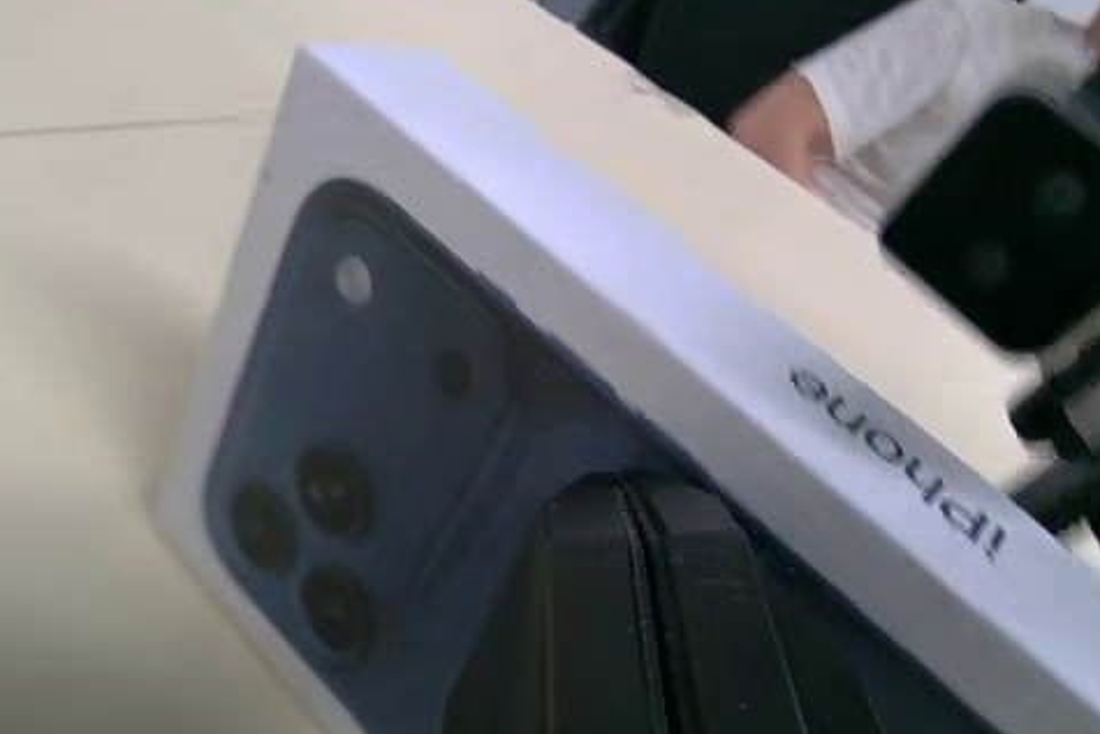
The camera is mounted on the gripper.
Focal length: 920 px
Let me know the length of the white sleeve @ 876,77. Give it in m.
0.18 meters
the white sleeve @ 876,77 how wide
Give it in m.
0.11 meters
